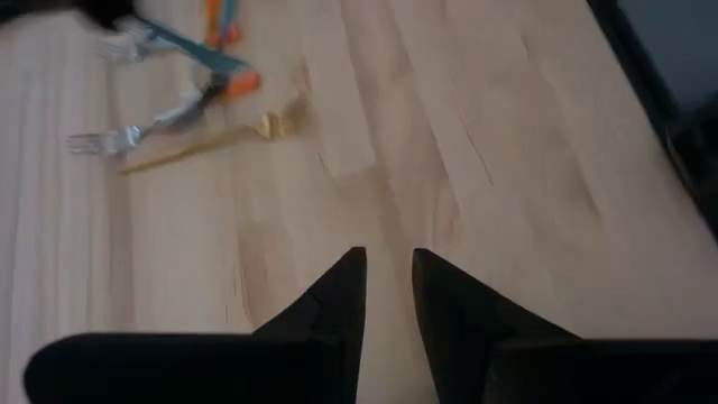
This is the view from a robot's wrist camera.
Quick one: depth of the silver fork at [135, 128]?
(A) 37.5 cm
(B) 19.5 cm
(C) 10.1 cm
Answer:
A
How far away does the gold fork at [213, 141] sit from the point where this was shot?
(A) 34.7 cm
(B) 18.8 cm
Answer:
A
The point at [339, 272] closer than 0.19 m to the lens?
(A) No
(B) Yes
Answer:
B
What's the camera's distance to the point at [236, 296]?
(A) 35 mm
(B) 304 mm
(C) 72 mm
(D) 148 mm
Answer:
B
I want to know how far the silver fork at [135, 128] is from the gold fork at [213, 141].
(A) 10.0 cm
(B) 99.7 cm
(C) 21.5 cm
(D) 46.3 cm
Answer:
A
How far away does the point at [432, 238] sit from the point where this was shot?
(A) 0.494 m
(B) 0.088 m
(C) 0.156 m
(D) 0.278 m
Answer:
D
